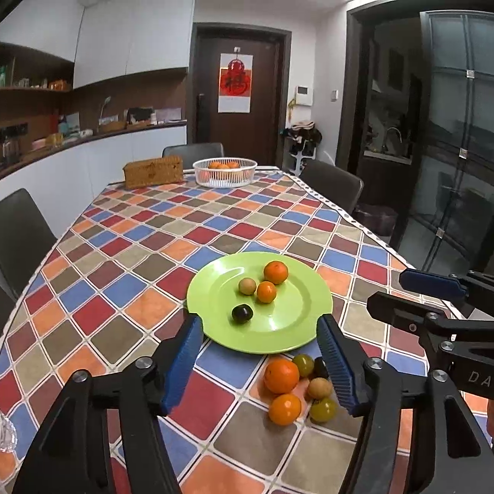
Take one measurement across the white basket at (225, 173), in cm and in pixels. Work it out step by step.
Real size ≈ 23.8 cm
Edge pixels: (193, 172), (255, 172)
Size in the image = 255 − 193 = 62 px
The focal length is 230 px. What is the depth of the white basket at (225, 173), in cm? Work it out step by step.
Distance from the camera = focal length × real size ÷ size in the image = 230 × 23.8 ÷ 62 = 88.3 cm
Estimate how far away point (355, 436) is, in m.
0.184
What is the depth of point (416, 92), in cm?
181.5
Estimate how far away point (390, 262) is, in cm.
47.5
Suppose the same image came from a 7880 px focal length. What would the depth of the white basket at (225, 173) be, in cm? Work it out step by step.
Distance from the camera = focal length × real size ÷ size in the image = 7880 × 23.8 ÷ 62 = 3024.9 cm
